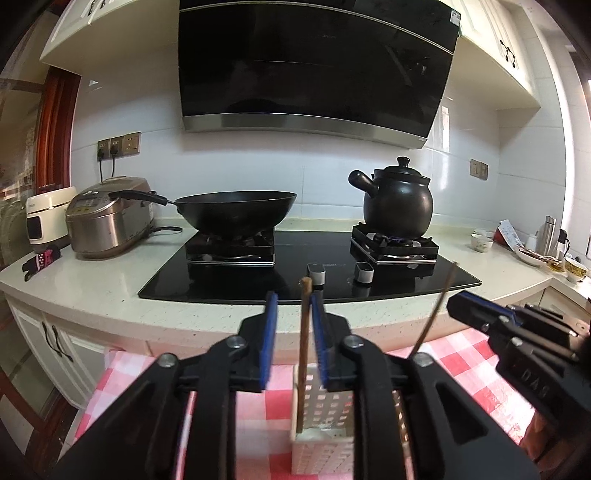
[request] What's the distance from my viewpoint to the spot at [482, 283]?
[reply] I'd estimate 453 millimeters.
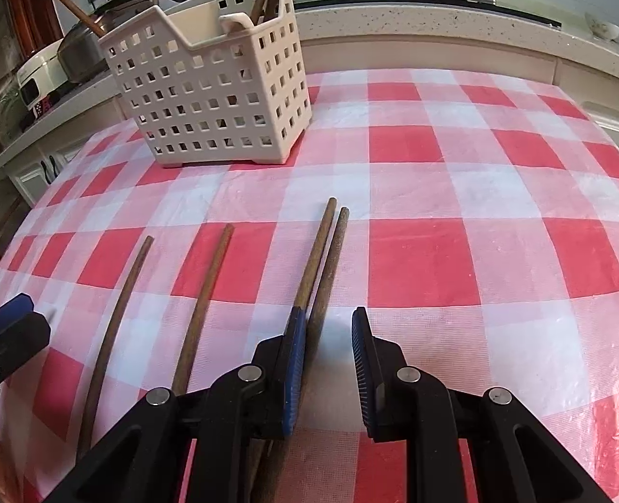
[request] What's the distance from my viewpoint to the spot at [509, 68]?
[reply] I'd estimate 284 millimeters.
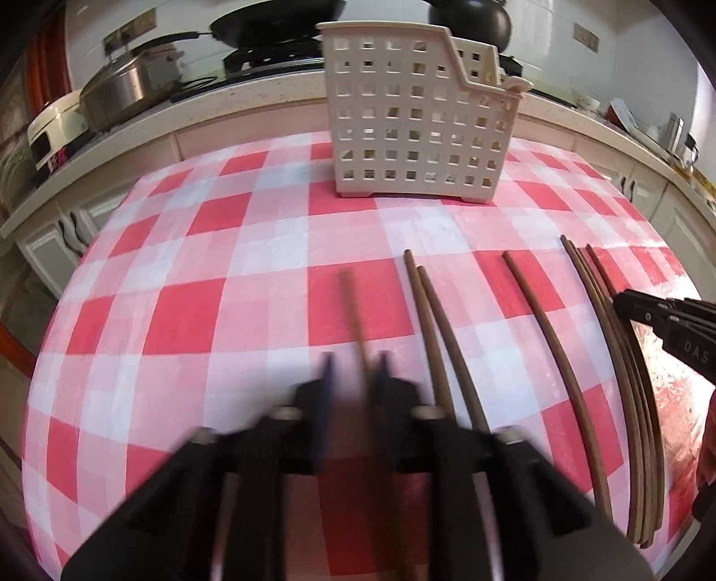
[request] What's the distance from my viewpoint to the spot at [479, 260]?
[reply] I'd estimate 176 millimeters.
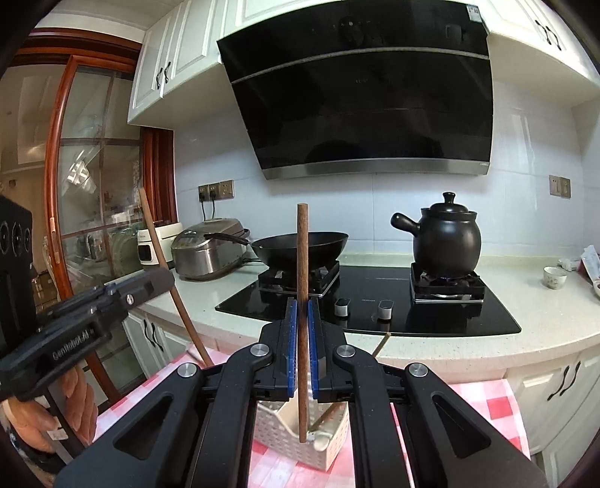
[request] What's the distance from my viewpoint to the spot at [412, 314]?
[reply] I'd estimate 496 millimeters.
